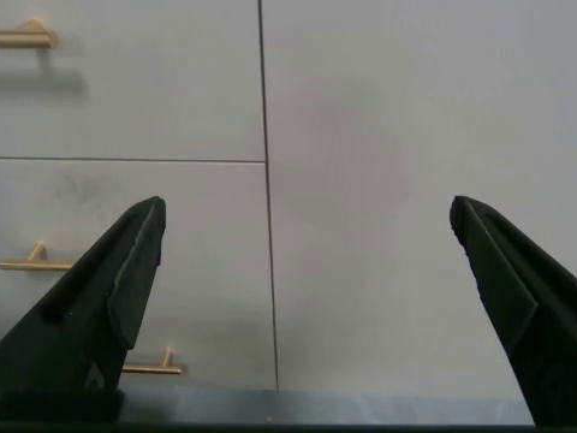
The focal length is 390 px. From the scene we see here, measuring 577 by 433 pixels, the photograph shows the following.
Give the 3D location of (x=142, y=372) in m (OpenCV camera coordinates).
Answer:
(-0.205, 0.218, 0.543)

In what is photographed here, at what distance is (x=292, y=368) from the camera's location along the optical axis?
548 mm

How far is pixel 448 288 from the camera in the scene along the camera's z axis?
41.6cm

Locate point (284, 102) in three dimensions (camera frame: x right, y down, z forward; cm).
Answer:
(-0.3, -7.7, 26.8)

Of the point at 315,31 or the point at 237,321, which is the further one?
the point at 237,321

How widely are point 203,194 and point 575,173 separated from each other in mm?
296

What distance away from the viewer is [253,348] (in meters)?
0.508

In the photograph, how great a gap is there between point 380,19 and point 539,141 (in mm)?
154

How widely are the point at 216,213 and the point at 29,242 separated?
0.645ft

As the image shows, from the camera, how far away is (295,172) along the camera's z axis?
12.24 inches

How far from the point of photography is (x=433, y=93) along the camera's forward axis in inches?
10.31

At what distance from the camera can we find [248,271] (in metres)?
0.398

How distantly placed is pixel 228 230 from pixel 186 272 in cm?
8.2

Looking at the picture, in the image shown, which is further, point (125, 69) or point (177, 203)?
point (177, 203)

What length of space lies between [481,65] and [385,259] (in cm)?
19.4

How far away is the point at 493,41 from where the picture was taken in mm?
237

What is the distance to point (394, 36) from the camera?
236 millimetres

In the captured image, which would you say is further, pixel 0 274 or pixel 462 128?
pixel 0 274

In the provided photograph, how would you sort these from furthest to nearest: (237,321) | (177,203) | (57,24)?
(237,321) → (177,203) → (57,24)

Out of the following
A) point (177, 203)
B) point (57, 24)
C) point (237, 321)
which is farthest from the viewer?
point (237, 321)

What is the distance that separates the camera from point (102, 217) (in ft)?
1.150

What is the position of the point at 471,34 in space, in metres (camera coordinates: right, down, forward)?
(0.109, -0.108, 0.234)
